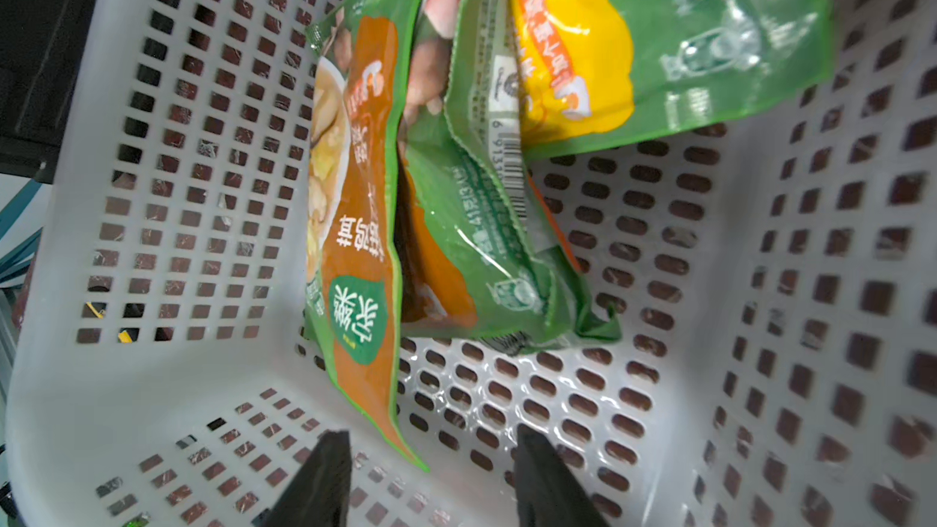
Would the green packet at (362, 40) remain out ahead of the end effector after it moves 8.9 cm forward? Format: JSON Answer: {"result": false}
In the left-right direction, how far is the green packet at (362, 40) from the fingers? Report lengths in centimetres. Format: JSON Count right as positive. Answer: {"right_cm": -2.2}
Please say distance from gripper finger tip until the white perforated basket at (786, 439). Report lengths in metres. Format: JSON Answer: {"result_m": 0.082}
